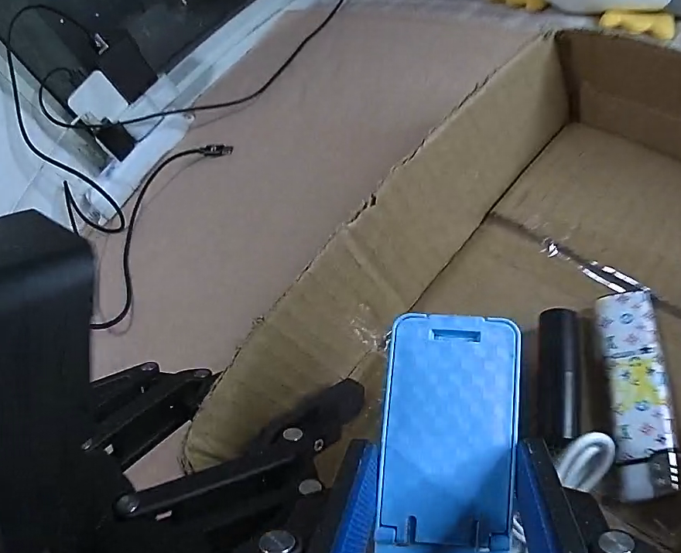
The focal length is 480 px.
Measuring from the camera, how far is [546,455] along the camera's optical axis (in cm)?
9.8

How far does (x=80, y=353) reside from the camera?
0.084m

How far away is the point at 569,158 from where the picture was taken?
0.715 ft

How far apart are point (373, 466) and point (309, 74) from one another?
0.364 metres

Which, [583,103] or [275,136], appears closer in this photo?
[583,103]

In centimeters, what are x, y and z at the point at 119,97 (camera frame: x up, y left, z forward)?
(18.1, 22.9, 42.3)

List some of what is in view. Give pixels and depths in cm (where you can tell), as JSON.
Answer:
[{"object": "blue phone stand", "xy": [446, 435], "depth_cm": 11.5}, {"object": "coiled white cable", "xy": [585, 459]}, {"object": "patterned stick", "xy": [635, 381], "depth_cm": 14.2}, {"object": "black cylinder", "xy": [558, 373], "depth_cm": 15.7}]

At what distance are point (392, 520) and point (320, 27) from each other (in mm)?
462

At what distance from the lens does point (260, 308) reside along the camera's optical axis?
0.892 feet

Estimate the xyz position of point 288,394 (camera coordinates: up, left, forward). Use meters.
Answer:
(-0.047, 0.022, 0.192)

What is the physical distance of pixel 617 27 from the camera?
0.267 metres

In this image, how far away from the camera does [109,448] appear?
6.21 inches

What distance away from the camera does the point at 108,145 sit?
1.381 ft

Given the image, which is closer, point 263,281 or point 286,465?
point 286,465

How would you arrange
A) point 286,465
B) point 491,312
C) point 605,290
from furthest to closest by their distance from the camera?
point 491,312 > point 605,290 > point 286,465

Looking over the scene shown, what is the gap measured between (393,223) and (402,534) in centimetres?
12.1

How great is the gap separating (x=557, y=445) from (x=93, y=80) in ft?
1.592

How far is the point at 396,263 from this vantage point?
0.202m
